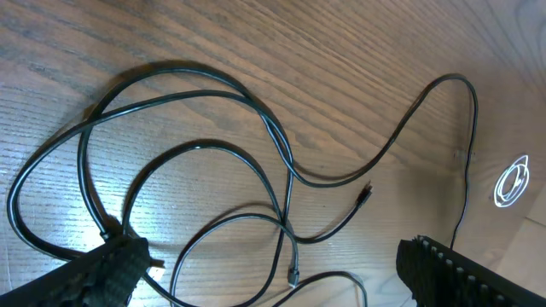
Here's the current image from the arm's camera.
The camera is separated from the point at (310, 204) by 310 mm.
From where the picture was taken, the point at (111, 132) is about 187 mm away.
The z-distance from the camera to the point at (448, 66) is 349 mm.
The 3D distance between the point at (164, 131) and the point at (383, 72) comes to 229 mm.
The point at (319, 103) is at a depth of 267 mm.
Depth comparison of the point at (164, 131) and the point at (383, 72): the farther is the point at (383, 72).
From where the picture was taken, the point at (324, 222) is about 333 mm away.
